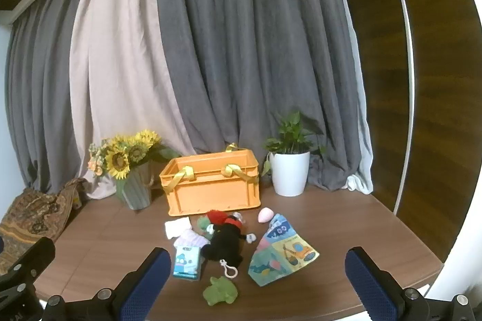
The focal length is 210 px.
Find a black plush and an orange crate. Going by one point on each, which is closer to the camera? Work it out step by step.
Black plush: pixel (224, 242), depth ≈ 44.2 cm
Orange crate: pixel (212, 187), depth ≈ 60.5 cm
Depths: 44.2 < 60.5
Answer: black plush
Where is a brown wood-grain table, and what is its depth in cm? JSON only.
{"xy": [340, 225], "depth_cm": 54.4}
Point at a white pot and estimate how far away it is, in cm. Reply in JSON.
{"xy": [290, 173], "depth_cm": 67.3}
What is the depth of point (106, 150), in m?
0.538
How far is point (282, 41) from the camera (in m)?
0.599
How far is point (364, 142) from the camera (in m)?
0.667
